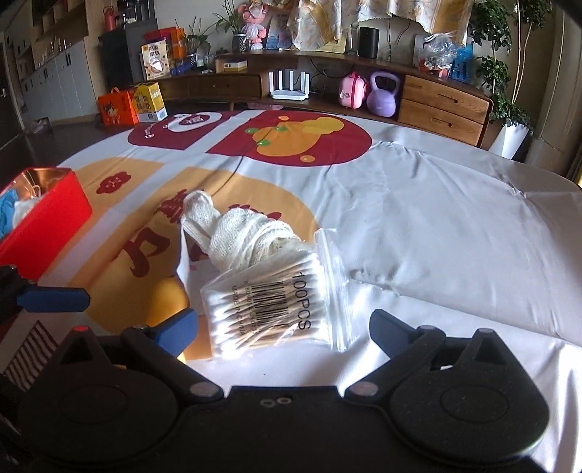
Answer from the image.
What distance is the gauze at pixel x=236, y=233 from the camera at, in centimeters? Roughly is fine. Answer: Around 17 cm.
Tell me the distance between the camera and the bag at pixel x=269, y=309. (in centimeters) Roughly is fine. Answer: Around 15 cm.
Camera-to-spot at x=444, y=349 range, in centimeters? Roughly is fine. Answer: Around 8 cm.
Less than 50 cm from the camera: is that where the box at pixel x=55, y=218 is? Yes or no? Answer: Yes.
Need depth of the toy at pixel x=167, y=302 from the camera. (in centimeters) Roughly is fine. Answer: Around 16 cm.
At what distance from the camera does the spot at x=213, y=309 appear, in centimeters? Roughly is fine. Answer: Around 14 cm.
